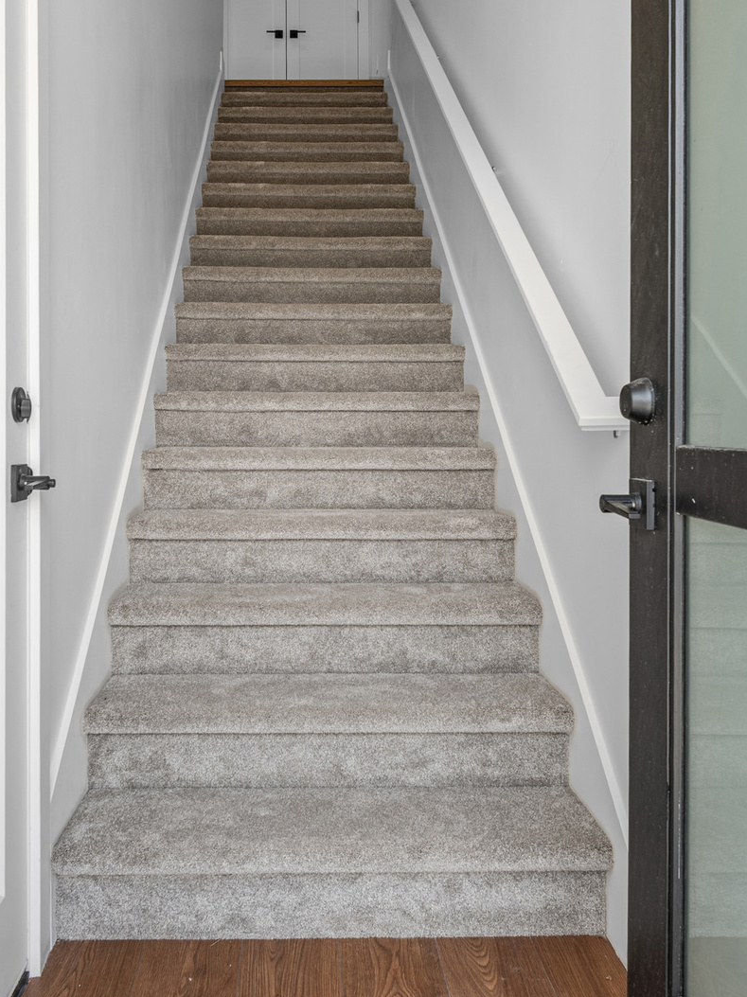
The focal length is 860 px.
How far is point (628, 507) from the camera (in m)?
1.08
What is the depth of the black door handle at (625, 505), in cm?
111.2
